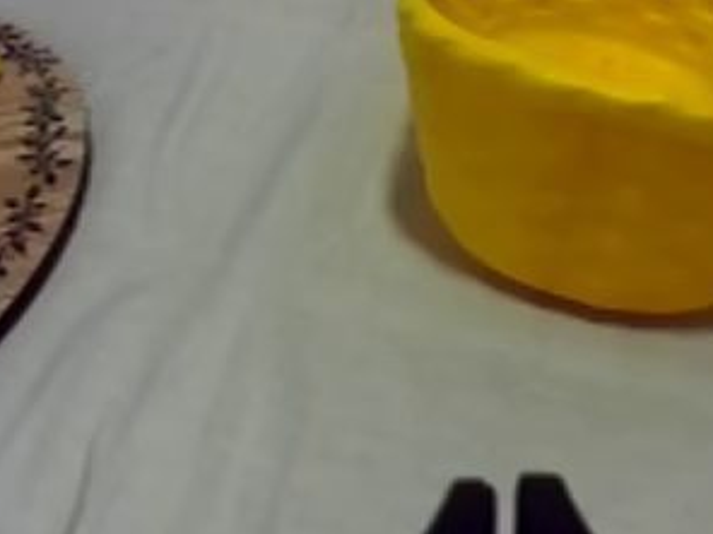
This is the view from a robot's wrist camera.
Based on this photo, what's the distance between pixel (574,477) and pixel (316,530)?
[A] 36 millimeters [B] 87 millimeters [C] 135 millimeters [D] 56 millimeters
-> [B] 87 millimeters
What is the distance between the camera and pixel (543,359)?
[A] 230 millimeters [B] 332 millimeters
-> [B] 332 millimeters
Which is nearer to us in this shot, pixel (456,54) or pixel (138,275)?
[A] pixel (138,275) [B] pixel (456,54)
-> [B] pixel (456,54)
How far back from the lens is pixel (632,119)?
[A] 556 millimeters [B] 267 millimeters
-> [B] 267 millimeters
How much distance separates the camera from pixel (634,362)?
[A] 169 millimeters [B] 332 millimeters [C] 86 millimeters
-> [B] 332 millimeters
